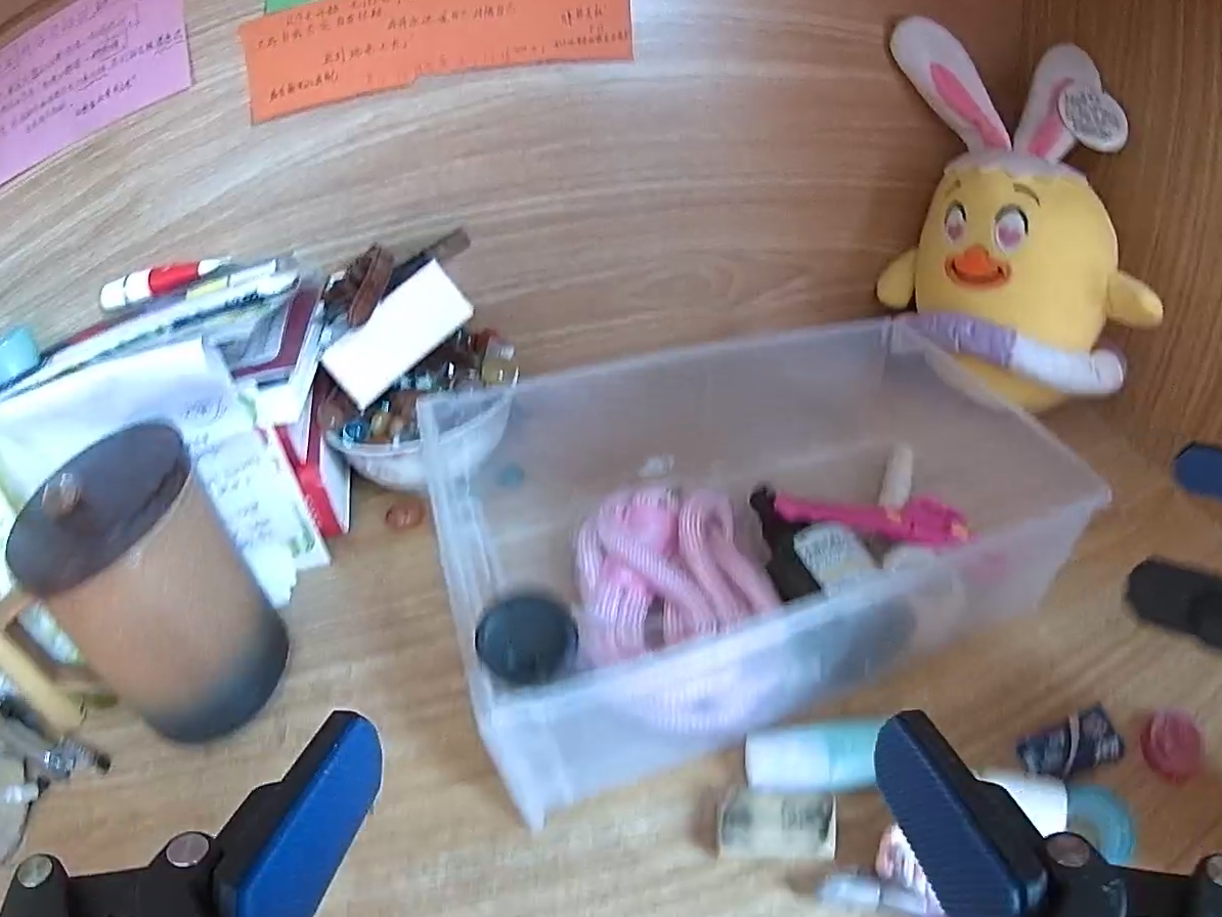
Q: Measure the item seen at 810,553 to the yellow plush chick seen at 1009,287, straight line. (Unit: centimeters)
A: 23.2
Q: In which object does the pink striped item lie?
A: The pink striped item lies in the clear plastic bin.
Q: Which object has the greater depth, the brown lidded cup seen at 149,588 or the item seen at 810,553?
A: item seen at 810,553
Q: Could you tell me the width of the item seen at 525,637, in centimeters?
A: 2.5
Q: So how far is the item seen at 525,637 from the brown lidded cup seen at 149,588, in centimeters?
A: 14.0
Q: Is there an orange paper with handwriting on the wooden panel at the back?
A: Yes, there is.
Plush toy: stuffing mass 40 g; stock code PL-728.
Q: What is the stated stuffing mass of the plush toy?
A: The stated stuffing mass of the plush toy is 40 g.
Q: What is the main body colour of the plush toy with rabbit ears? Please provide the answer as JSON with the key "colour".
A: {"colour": "yellow"}
